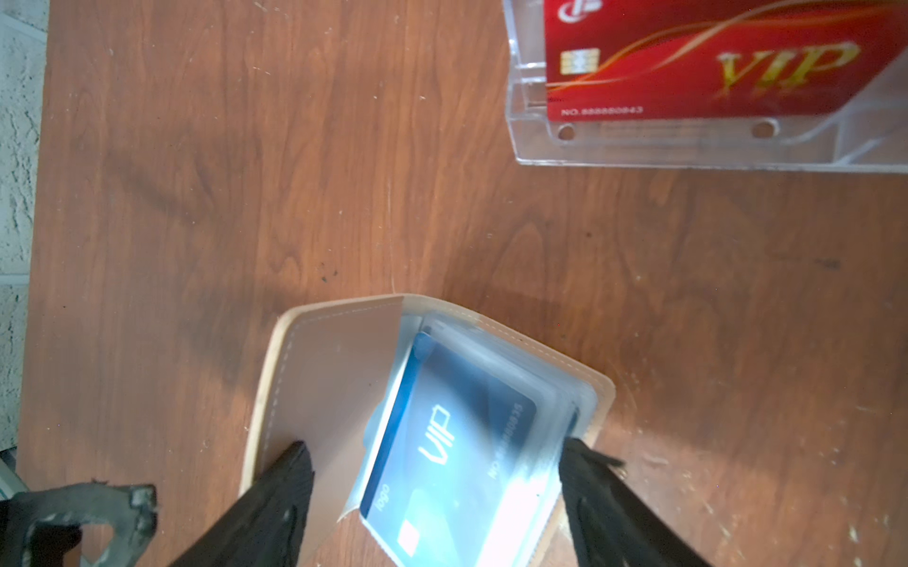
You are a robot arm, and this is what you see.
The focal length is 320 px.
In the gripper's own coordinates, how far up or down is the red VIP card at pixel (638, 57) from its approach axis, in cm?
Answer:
10.1 up
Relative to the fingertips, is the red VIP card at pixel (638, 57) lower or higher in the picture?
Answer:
higher
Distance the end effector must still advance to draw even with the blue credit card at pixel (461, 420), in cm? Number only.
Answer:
2.6
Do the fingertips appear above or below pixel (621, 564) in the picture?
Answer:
above
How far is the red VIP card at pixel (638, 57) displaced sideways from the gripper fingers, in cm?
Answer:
5.9 to the right
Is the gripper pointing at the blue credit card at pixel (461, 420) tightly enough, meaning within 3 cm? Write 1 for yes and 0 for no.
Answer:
1
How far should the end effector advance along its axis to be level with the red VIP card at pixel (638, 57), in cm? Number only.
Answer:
5.1
